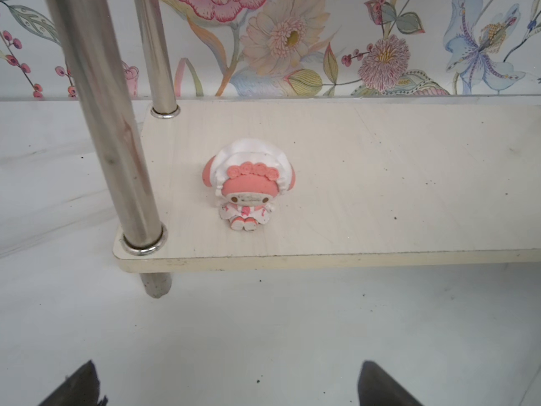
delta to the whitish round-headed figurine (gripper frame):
1.0 cm to the right, 2.9 cm up, 10.0 cm forward.
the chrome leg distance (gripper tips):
11.2 cm.
